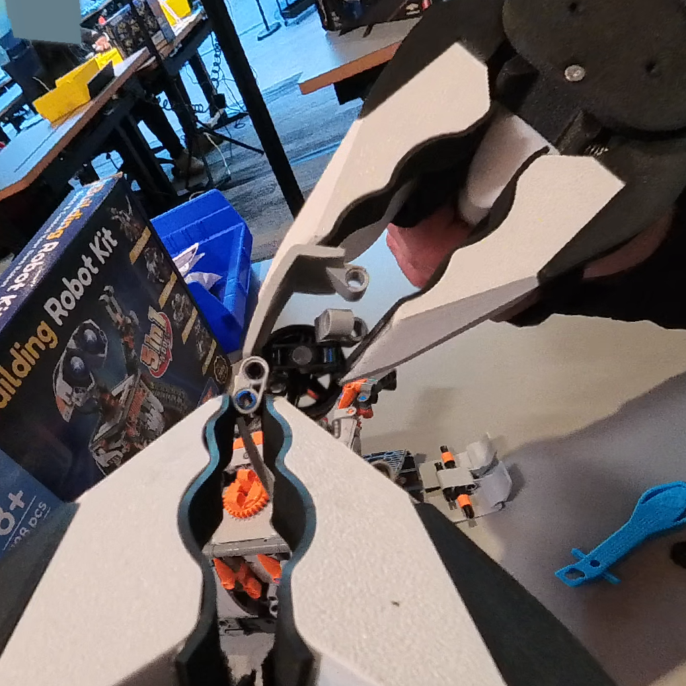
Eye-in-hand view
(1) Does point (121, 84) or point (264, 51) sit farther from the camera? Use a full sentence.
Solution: Seen from the camera, of point (121, 84) and point (264, 51) the further one is point (264, 51).
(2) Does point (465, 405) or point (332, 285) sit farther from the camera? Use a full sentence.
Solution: Seen from the camera, of point (465, 405) and point (332, 285) the further one is point (465, 405).
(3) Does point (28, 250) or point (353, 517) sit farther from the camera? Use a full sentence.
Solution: Seen from the camera, of point (28, 250) and point (353, 517) the further one is point (28, 250).
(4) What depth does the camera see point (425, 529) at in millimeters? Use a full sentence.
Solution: The camera is separated from point (425, 529) by 88 mm.
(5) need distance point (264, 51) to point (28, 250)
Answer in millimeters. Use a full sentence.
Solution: Point (264, 51) and point (28, 250) are 5284 mm apart.
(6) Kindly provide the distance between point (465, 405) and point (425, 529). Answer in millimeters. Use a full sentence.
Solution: In the real scene, point (465, 405) and point (425, 529) are separated by 365 mm, point to point.
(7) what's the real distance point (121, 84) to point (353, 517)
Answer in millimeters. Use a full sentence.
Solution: Going straight from point (121, 84) to point (353, 517) covers 2932 mm.
